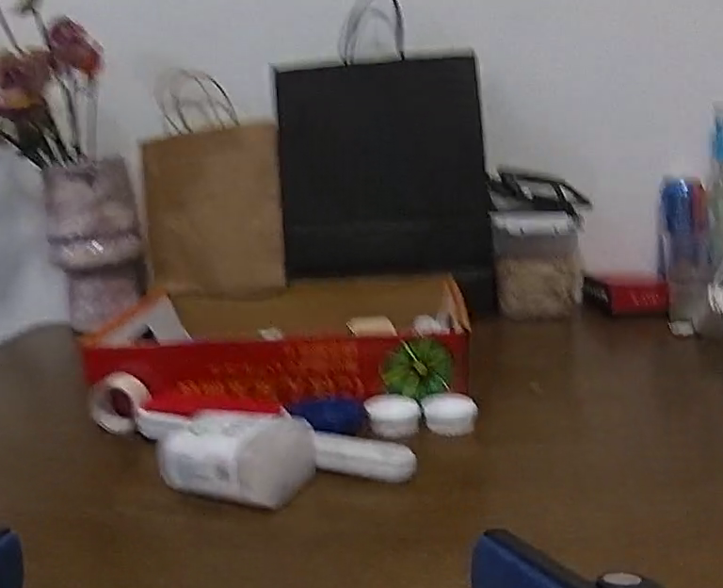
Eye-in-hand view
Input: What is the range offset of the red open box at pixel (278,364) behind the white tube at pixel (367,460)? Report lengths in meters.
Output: 0.106 m
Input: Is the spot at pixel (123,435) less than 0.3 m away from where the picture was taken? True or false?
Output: false
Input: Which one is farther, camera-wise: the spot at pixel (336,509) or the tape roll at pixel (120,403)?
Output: the tape roll at pixel (120,403)
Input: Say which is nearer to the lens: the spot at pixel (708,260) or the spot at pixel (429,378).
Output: the spot at pixel (429,378)
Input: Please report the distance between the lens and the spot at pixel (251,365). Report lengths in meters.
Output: 0.564 m
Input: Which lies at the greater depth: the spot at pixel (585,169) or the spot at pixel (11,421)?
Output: the spot at pixel (585,169)
